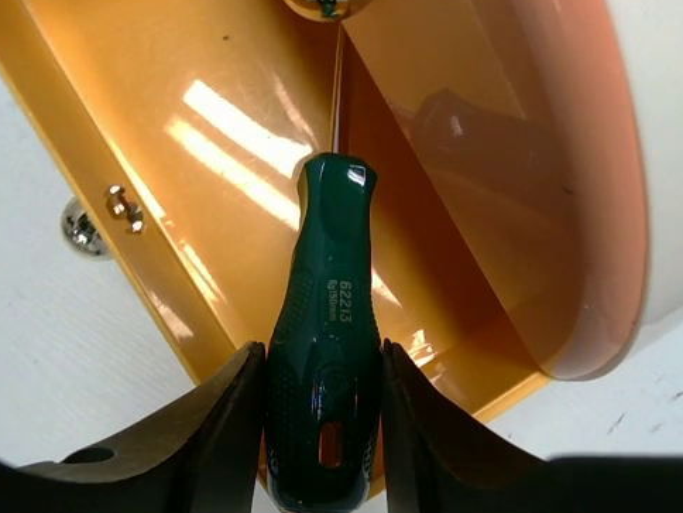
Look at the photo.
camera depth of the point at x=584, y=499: 3 centimeters
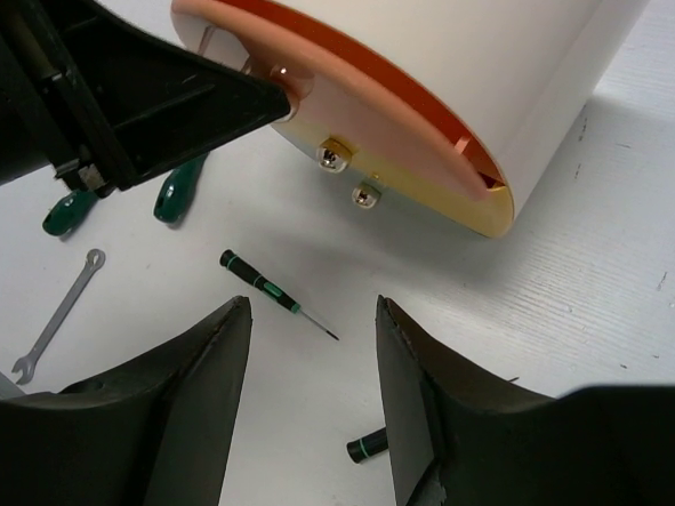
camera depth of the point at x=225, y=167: 49 centimeters
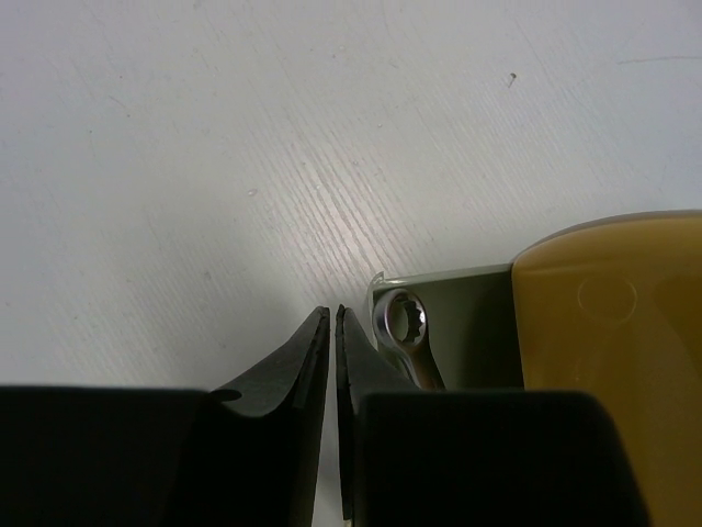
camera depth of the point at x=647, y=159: 27 centimeters
